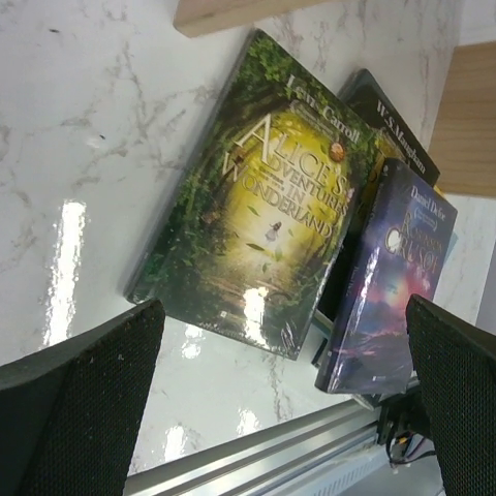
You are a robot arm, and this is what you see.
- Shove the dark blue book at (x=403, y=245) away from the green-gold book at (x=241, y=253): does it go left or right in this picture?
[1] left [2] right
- 2
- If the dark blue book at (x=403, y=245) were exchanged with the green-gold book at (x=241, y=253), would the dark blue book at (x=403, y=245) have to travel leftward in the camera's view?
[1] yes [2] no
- 1
